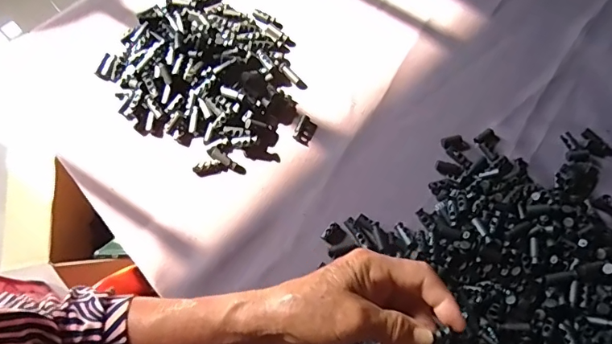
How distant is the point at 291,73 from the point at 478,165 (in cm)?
19.5

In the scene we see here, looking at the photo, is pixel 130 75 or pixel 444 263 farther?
pixel 130 75

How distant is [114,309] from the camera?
322 mm

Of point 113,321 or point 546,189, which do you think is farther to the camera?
point 546,189

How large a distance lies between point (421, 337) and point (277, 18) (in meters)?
0.330

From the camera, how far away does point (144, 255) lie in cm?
40.3

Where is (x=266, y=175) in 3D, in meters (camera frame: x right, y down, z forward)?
(-0.036, 0.003, 0.424)

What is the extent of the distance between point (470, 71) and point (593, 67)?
12.5cm

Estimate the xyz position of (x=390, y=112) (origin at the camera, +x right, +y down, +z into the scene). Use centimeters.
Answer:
(8.0, -5.6, 44.4)

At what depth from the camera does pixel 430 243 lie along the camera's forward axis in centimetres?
39.5

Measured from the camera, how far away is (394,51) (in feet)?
1.527

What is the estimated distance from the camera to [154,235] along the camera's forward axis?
1.338 ft

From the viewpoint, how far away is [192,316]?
0.308 meters

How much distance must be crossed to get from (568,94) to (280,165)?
0.288m

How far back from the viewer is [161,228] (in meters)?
0.410

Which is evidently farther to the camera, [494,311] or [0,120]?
[0,120]

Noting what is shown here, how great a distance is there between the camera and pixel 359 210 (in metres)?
0.414

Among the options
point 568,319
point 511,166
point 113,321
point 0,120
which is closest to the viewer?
point 113,321

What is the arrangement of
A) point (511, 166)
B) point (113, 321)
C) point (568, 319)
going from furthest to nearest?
point (511, 166), point (568, 319), point (113, 321)

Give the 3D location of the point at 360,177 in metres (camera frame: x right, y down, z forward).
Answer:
(0.050, 0.005, 0.424)

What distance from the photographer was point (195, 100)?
1.397 feet

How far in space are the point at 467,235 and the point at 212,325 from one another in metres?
0.217

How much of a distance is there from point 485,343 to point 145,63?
380 mm
